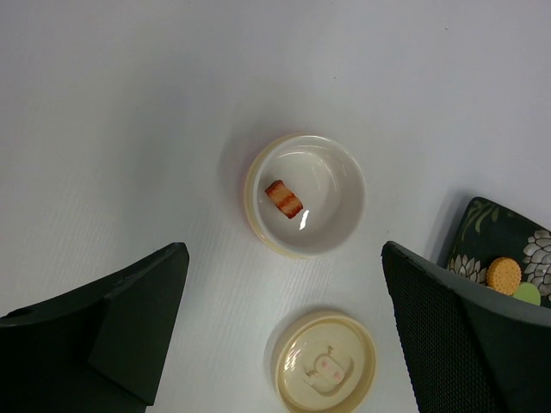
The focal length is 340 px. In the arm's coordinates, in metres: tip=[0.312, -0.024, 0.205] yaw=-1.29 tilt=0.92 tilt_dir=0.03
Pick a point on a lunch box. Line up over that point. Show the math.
Lunch box: at (305, 194)
Where the gripper would land: (224, 229)
Error right in the image ~ 0.080 m
Error up in the image ~ 0.034 m
Image right, in the arm's axes = (cos(yaw), sin(yaw)) = (cos(-1.29), sin(-1.29)) = (0.277, -0.961)
Image up, in the arm's axes = (-sin(yaw), cos(yaw)) = (0.961, 0.277)
Move = error right * image right + error up * image up = 0.080 * (0.277, -0.961) + 0.034 * (0.961, 0.277) = (0.055, -0.067) m
Target = tip + move = (0.312, -0.024) + (0.055, -0.067) = (0.367, -0.091) m
Length of the move = sqrt(0.055**2 + (-0.067)**2) = 0.087 m
Already lined up (within 0.02 m)? 0.087 >= 0.02, so no
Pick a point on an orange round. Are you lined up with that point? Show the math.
Orange round: at (504, 274)
Where the gripper would land: (224, 229)
Error right in the image ~ 0.340 m
Error up in the image ~ -0.062 m
Image right, in the arm's axes = (cos(yaw), sin(yaw)) = (cos(-1.29), sin(-1.29)) = (0.277, -0.961)
Image up, in the arm's axes = (-sin(yaw), cos(yaw)) = (0.961, 0.277)
Move = error right * image right + error up * image up = 0.340 * (0.277, -0.961) + (-0.062) * (0.961, 0.277) = (0.035, -0.344) m
Target = tip + move = (0.312, -0.024) + (0.035, -0.344) = (0.347, -0.368) m
Length of the move = sqrt(0.035**2 + (-0.344)**2) = 0.346 m
Lined up (within 0.02 m)? 0.346 >= 0.02, so no
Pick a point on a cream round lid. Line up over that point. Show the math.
Cream round lid: at (325, 362)
Where the gripper would land: (224, 229)
Error right in the image ~ 0.108 m
Error up in the image ~ -0.146 m
Image right, in the arm's axes = (cos(yaw), sin(yaw)) = (cos(-1.29), sin(-1.29)) = (0.277, -0.961)
Image up, in the arm's axes = (-sin(yaw), cos(yaw)) = (0.961, 0.277)
Move = error right * image right + error up * image up = 0.108 * (0.277, -0.961) + (-0.146) * (0.961, 0.277) = (-0.110, -0.144) m
Target = tip + move = (0.312, -0.024) + (-0.110, -0.144) = (0.202, -0.168) m
Length of the move = sqrt((-0.110)**2 + (-0.144)**2) = 0.181 m
Already lined up (within 0.02 m)? 0.181 >= 0.02, so no
